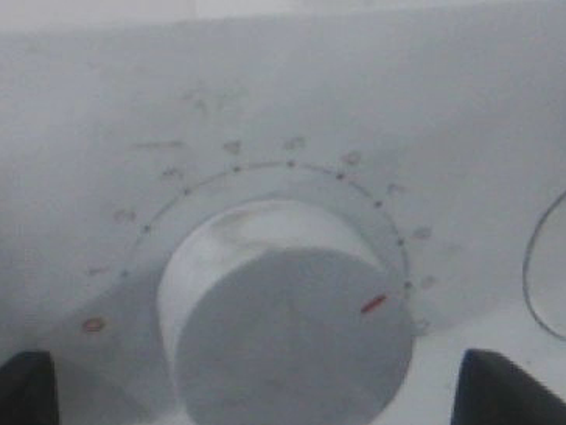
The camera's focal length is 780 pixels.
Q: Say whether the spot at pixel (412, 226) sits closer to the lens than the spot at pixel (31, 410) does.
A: no
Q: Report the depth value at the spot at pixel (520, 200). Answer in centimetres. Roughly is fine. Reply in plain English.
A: Looks like 14 cm.
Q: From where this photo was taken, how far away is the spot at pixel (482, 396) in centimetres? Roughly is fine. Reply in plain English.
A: It's roughly 11 cm from the lens.
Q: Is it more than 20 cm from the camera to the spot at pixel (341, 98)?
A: no
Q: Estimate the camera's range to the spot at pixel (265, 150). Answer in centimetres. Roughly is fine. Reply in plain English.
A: It's 12 cm away.
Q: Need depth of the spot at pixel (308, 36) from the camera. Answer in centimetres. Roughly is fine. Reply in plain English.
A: Maybe 12 cm.
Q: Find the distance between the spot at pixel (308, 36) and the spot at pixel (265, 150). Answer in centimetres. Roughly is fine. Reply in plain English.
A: approx 2 cm
